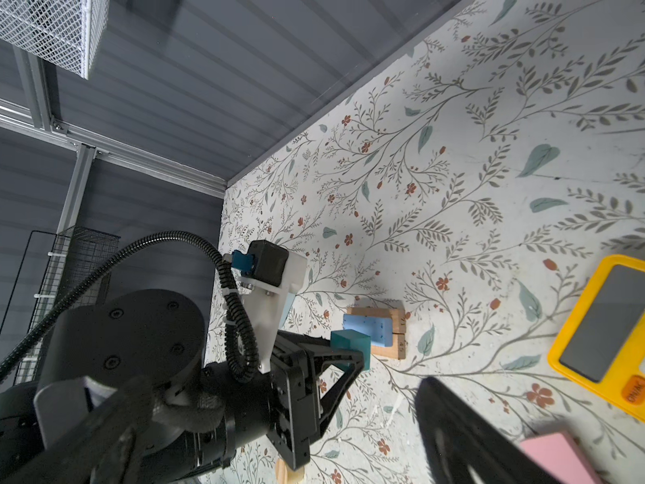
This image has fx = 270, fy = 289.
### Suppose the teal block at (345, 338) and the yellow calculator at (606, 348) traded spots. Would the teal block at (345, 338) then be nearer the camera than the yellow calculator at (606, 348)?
yes

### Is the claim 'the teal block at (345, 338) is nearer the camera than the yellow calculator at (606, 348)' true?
no

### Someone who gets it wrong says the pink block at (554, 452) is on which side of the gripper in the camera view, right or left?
left

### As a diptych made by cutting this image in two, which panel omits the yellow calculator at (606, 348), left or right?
left

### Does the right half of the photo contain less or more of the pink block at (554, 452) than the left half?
more

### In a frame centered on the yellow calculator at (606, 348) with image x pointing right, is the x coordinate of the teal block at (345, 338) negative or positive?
negative

